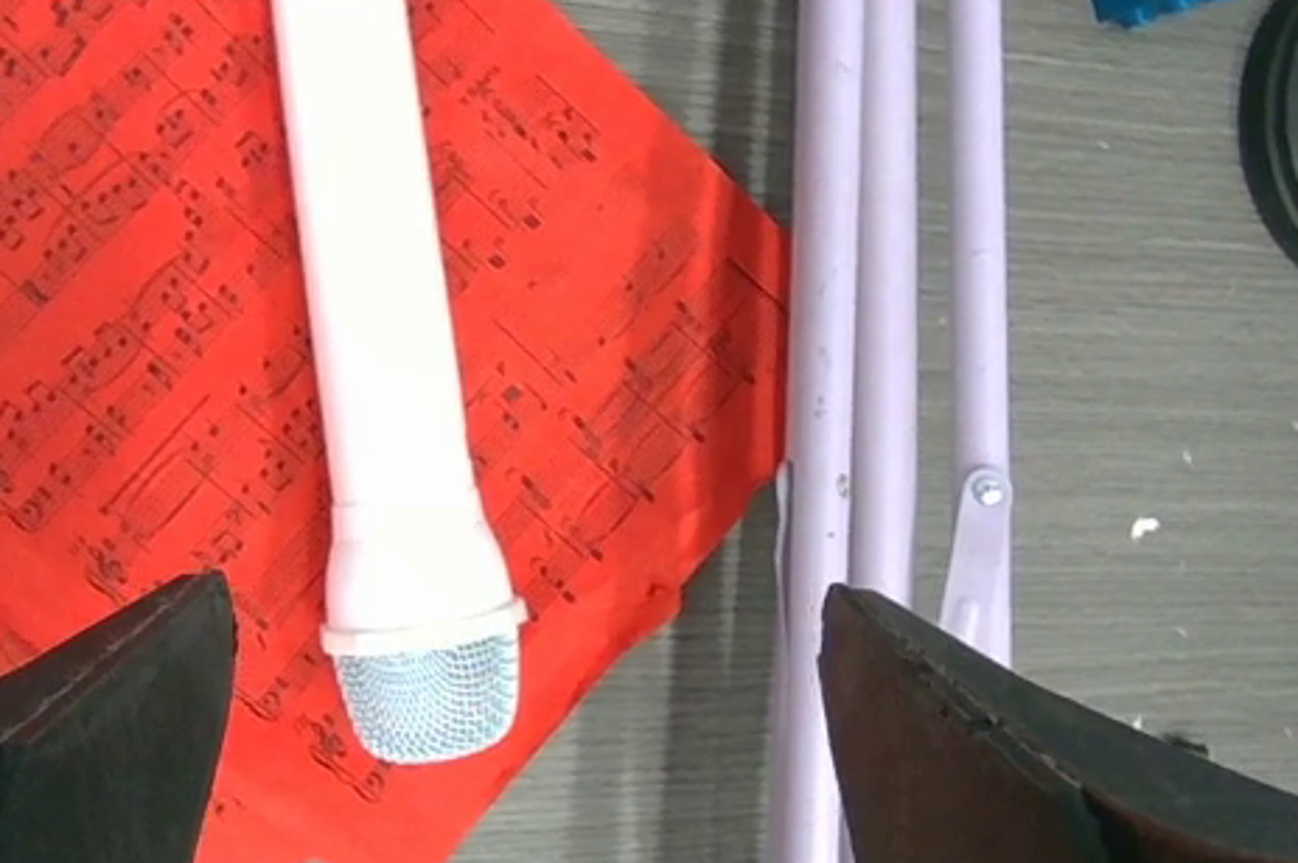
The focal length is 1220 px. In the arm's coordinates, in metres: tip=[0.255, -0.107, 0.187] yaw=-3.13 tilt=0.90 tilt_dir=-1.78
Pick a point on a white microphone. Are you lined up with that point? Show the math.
White microphone: pixel (424, 617)
Going straight down, the gripper lands at: (369, 532)
Error right in the picture ≈ 0.012 m
Error up in the picture ≈ -0.019 m
Picture right, in the arm's axes = (cos(yaw), sin(yaw)) = (cos(-3.13), sin(-3.13)) = (-1.000, -0.012)
Picture up, in the arm's axes = (-sin(yaw), cos(yaw)) = (0.012, -1.000)
Move = error right * picture right + error up * picture up = 0.012 * (-1.000, -0.012) + (-0.019) * (0.012, -1.000) = (-0.012, 0.019) m
New position = tip + move = (0.255, -0.107) + (-0.012, 0.019) = (0.243, -0.088) m
Length of the move = sqrt((-0.012)^2 + 0.019^2) = 0.022 m
Lined up (within 0.02 m)? 0.022 >= 0.02, so no
